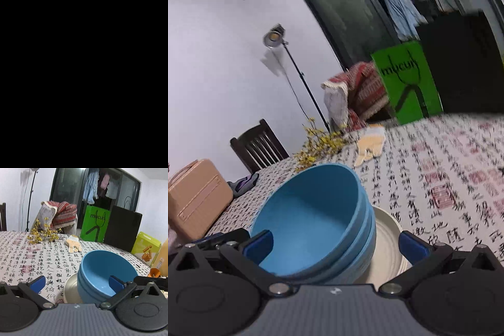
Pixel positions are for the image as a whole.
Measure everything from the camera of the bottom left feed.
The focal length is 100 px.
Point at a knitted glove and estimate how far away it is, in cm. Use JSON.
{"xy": [73, 243], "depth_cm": 62.0}
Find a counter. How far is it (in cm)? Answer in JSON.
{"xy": [12, 264], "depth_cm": 34.1}
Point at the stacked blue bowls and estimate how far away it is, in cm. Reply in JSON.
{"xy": [106, 275], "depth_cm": 28.7}
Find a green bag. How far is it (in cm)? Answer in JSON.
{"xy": [94, 223], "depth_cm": 73.0}
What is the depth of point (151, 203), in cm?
216.6
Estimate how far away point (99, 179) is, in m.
2.335
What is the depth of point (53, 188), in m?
1.711
